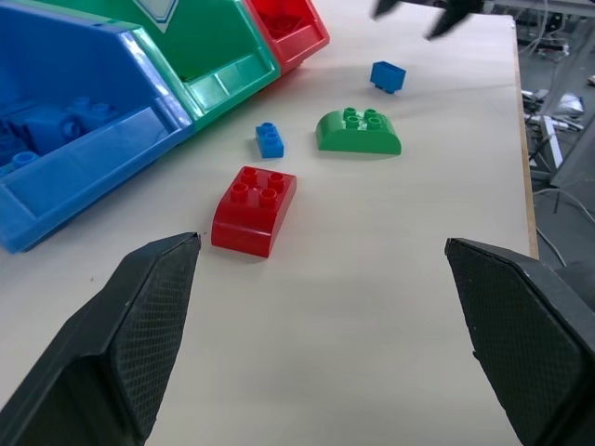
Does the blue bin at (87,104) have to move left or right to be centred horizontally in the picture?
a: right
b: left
a
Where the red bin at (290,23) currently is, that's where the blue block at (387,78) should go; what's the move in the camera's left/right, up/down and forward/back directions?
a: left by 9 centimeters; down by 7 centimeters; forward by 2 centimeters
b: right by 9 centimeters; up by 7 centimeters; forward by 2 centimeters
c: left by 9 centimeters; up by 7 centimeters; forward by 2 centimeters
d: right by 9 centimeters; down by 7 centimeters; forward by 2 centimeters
c
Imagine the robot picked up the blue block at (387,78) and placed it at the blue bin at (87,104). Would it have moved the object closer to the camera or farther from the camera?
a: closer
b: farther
a
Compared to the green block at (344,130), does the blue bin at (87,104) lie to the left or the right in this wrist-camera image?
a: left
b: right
a
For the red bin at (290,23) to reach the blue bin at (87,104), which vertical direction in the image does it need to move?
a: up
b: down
b
